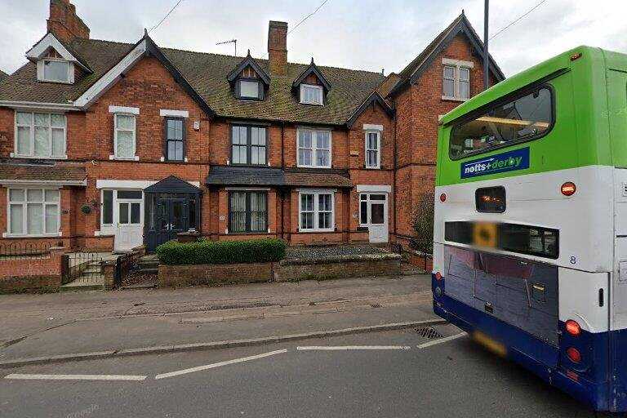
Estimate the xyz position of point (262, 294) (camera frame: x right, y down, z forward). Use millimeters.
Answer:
(-1469, 2456, 8203)

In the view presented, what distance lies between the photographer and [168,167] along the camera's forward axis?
13125 millimetres

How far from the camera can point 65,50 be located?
1351 cm

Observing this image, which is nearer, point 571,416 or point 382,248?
point 571,416

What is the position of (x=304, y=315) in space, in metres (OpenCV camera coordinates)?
(-0.20, 2.45, 6.56)

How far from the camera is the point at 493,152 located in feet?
12.7

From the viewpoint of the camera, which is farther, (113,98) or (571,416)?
(113,98)

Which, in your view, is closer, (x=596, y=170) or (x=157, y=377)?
(x=596, y=170)

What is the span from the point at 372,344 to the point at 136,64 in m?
15.0

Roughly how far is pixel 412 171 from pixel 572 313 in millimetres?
11672

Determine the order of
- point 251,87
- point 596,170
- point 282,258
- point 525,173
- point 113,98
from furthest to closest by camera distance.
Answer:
1. point 251,87
2. point 113,98
3. point 282,258
4. point 525,173
5. point 596,170

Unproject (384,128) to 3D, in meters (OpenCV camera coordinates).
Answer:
(3.89, -4.43, 15.70)

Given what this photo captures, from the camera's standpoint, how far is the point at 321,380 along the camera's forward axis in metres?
4.03

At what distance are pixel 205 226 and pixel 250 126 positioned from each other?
5.47m

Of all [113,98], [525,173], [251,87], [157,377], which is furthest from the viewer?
[251,87]

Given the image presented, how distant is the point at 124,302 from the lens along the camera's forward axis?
764 centimetres

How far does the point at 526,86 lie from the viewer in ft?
11.5

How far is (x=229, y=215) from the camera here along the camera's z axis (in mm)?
14086

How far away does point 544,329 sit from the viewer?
10.6 ft

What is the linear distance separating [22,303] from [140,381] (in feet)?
20.9

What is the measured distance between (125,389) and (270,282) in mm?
5640

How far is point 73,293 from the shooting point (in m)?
8.45

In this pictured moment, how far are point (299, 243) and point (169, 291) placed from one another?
717 centimetres
